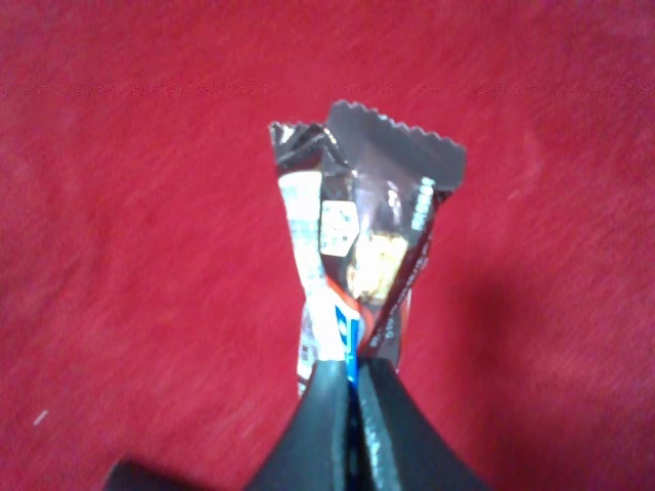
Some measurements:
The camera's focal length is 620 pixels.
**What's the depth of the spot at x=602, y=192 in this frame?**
26.0 cm

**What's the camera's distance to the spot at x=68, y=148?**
26.0 cm

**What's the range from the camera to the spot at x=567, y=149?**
25.8 cm

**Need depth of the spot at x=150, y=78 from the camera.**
25.7 cm

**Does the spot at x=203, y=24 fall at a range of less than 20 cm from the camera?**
No

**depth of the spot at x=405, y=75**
25.5 cm

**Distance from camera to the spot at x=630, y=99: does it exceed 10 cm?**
Yes

